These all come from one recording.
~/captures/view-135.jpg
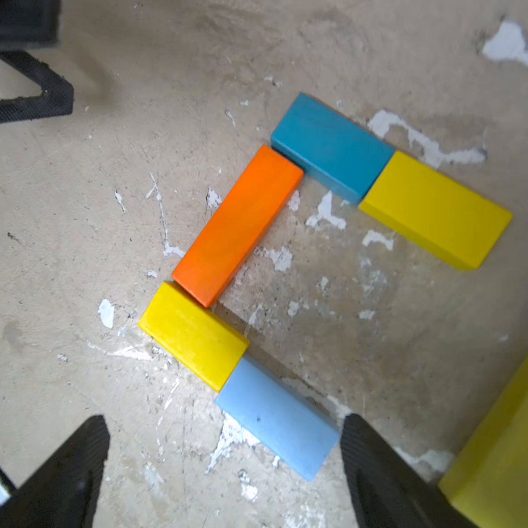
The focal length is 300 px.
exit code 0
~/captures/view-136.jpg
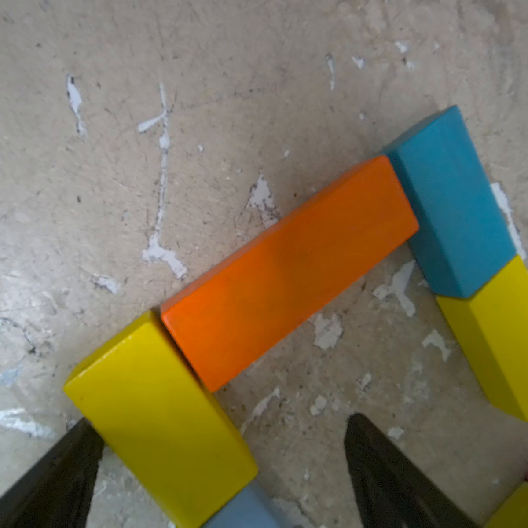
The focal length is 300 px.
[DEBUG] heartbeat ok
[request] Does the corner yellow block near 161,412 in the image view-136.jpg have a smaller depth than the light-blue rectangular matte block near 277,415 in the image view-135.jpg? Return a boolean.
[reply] True
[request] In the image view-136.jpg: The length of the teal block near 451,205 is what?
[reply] Around 2.4 inches.
